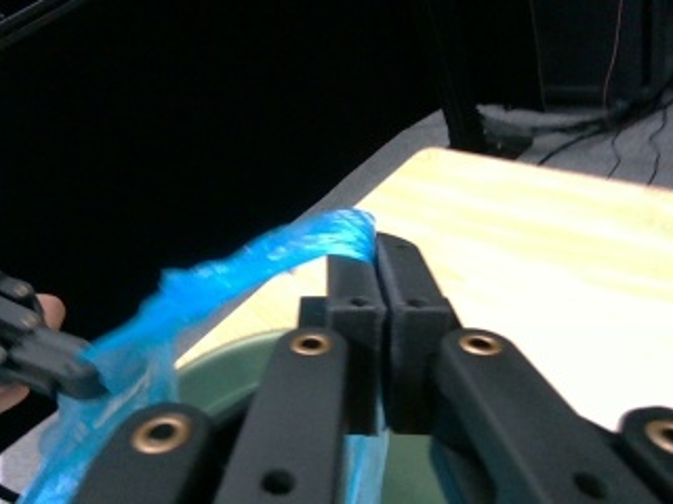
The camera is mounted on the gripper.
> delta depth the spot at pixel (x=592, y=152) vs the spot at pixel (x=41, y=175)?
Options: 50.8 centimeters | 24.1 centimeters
50.8 centimeters
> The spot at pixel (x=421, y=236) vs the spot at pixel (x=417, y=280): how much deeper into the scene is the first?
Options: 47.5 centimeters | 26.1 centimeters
47.5 centimeters
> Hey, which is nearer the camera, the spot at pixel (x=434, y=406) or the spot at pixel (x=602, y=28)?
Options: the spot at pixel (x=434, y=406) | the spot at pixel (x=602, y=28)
the spot at pixel (x=434, y=406)
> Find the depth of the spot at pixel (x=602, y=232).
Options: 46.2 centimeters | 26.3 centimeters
46.2 centimeters
